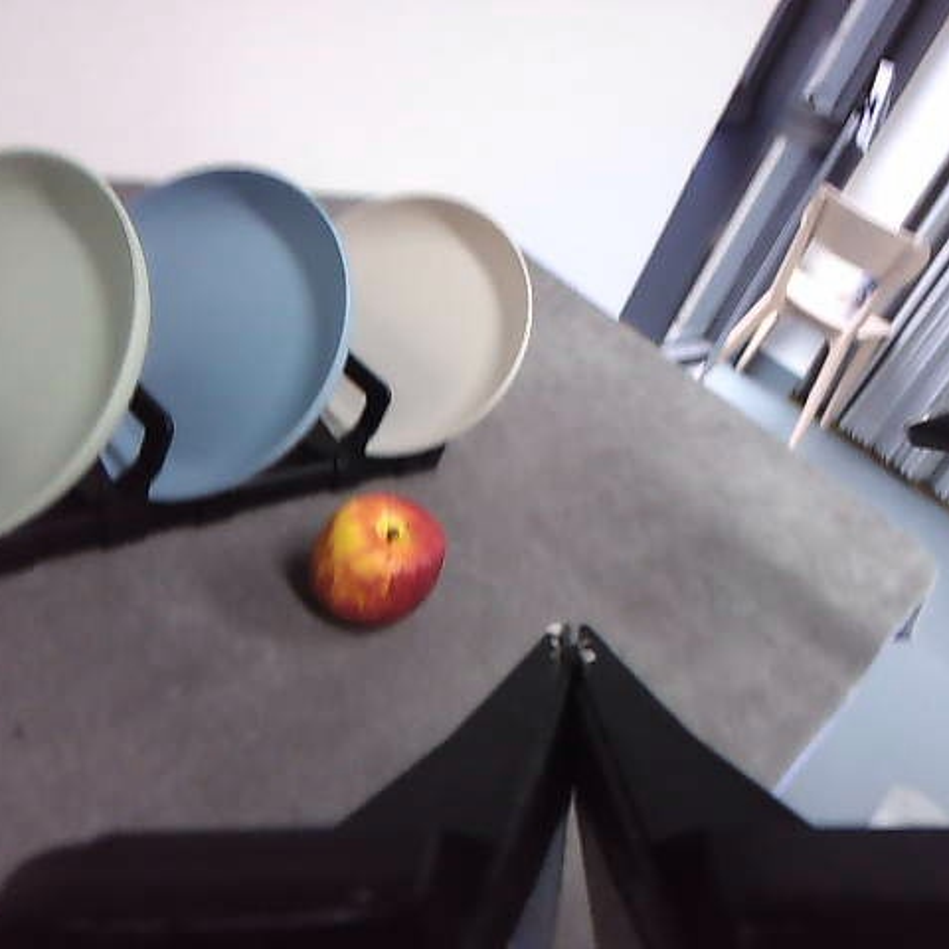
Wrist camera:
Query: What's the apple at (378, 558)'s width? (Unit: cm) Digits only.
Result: 6.7
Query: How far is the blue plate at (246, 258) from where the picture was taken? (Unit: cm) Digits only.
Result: 53.8
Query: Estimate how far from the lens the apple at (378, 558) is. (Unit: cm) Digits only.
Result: 48.7
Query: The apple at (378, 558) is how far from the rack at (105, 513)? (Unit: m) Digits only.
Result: 0.145
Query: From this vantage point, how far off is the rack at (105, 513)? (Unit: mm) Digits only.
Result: 480
